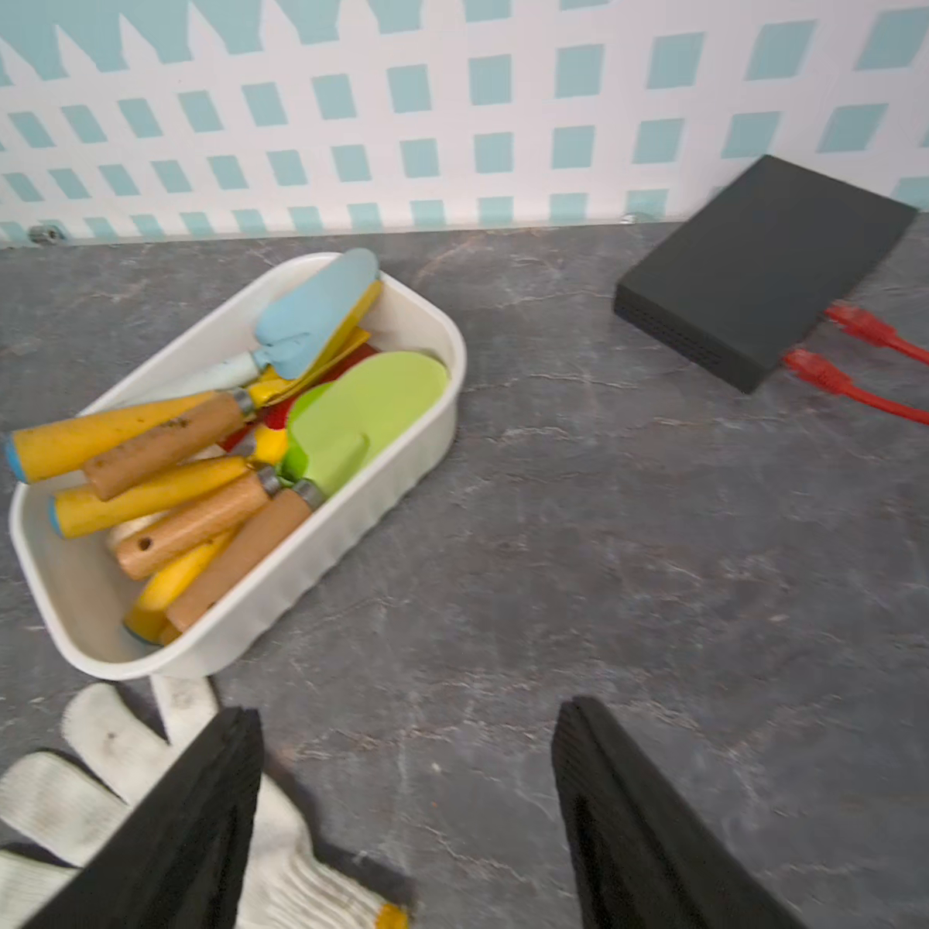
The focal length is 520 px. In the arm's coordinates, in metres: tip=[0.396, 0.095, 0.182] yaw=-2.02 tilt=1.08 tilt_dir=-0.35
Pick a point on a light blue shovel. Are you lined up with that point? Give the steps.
Light blue shovel: pixel (319, 311)
Where the gripper would land if it went straight down: (477, 802)
Offset right in the image ≈ -0.078 m
Offset up in the image ≈ 0.237 m
Image right, in the arm's axes = (cos(yaw), sin(yaw)) = (cos(-2.02), sin(-2.02)) = (-0.434, -0.901)
Image up, in the arm's axes = (-sin(yaw), cos(yaw)) = (0.901, -0.434)
Move = offset right × image right + offset up × image up = -0.078 × (-0.434, -0.901) + 0.237 × (0.901, -0.434) = (0.247, -0.033) m
New position = tip + move = (0.396, 0.095) + (0.247, -0.033) = (0.643, 0.062) m
Length of the move = √(0.247² + (-0.033)²) = 0.249 m
Lined up (within 0.02 m)? 0.249 ≥ 0.02, so no
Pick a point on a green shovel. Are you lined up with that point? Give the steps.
Green shovel: pixel (365, 404)
Where the gripper would land if it went straight down: (477, 802)
Offset right in the image ≈ -0.046 m
Offset up in the image ≈ 0.172 m
Image right, in the arm's axes = (cos(yaw), sin(yaw)) = (cos(-2.02), sin(-2.02)) = (-0.434, -0.901)
Image up, in the arm's axes = (-sin(yaw), cos(yaw)) = (0.901, -0.434)
Move = offset right × image right + offset up × image up = -0.046 × (-0.434, -0.901) + 0.172 × (0.901, -0.434) = (0.175, -0.033) m
New position = tip + move = (0.396, 0.095) + (0.175, -0.033) = (0.571, 0.062) m
Length of the move = √(0.175² + (-0.033)²) = 0.178 m
Lined up (within 0.02 m)? 0.178 ≥ 0.02, so no
